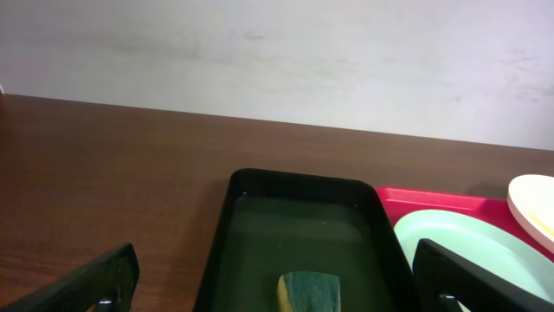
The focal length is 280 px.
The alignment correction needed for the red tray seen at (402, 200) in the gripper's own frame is 18.4 centimeters right and 16.8 centimeters down.
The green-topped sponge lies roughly 16.9 centimeters from the fingertips.
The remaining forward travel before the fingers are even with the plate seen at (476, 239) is 20.1 centimeters.
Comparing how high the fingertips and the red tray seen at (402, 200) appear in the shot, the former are lower.
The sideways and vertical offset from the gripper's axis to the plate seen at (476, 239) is 25.2 centimeters right and 17.8 centimeters down.
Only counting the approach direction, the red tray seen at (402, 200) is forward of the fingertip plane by 27.3 centimeters.
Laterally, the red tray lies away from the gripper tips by 18.4 centimeters right.
